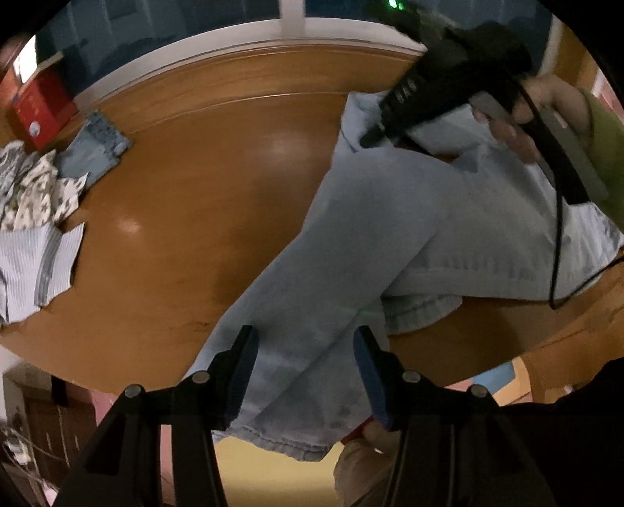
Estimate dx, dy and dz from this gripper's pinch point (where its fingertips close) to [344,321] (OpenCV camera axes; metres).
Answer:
(0.021, 0.001, 0.010)

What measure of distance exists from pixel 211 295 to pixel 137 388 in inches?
4.13

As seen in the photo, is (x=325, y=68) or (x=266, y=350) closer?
(x=266, y=350)

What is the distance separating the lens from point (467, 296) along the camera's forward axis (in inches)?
6.23

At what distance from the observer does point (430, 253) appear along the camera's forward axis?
15.7 centimetres

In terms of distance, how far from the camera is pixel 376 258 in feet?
0.498

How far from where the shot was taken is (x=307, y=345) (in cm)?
13.5

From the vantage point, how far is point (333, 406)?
0.410 feet

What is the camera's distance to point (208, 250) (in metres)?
0.182

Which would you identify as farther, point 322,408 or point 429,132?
point 429,132

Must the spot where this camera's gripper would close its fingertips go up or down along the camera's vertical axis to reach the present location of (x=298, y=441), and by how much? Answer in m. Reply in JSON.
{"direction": "down", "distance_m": 0.074}

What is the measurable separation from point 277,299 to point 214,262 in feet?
0.226

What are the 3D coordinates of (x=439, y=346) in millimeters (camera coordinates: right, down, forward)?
(91, 59, 143)

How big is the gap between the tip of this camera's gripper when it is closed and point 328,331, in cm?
1.5

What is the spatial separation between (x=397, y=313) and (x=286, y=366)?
0.080m

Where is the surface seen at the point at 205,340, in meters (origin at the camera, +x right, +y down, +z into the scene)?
(-0.073, 0.054, 0.151)

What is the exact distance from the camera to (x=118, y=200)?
0.716 feet

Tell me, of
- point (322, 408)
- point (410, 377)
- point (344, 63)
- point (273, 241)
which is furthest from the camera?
point (344, 63)

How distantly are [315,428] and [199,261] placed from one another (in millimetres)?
148

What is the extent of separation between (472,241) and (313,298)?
0.446 ft

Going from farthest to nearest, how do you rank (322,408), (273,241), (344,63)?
(344,63)
(273,241)
(322,408)

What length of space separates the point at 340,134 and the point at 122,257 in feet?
0.867

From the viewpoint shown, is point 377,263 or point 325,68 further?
point 325,68

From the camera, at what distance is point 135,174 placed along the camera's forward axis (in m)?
0.238

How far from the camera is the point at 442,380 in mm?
132

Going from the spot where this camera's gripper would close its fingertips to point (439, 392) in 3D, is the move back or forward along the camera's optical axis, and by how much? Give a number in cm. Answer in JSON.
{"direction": "back", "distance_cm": 6.4}

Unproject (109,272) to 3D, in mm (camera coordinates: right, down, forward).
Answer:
(-197, 9, 175)
